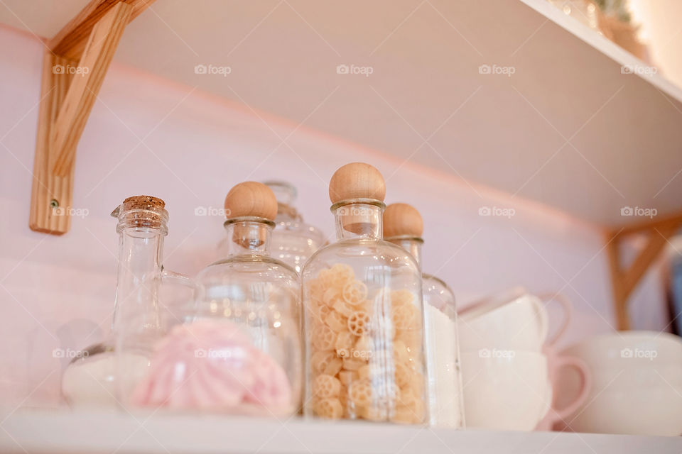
How far is the wooden beam at [44, 178] to the tall glass jar at [363, 313]?
a. 0.310 metres
b. 1.440 metres
c. 0.144 metres
d. 0.669 metres

a

how far past the pink meringue at [214, 372] is the glass jar neck at [139, 268], depth-wise
a. 0.042 metres
b. 0.122 metres
c. 0.071 metres

b

What distance is the wooden beam at [44, 178] from the camera at?
a. 8.386 metres
b. 0.826 metres
c. 3.872 metres
d. 1.788 metres

b

Camera distance of the white ceramic cup at [505, 389]?
a. 0.501 metres
b. 0.875 metres

b

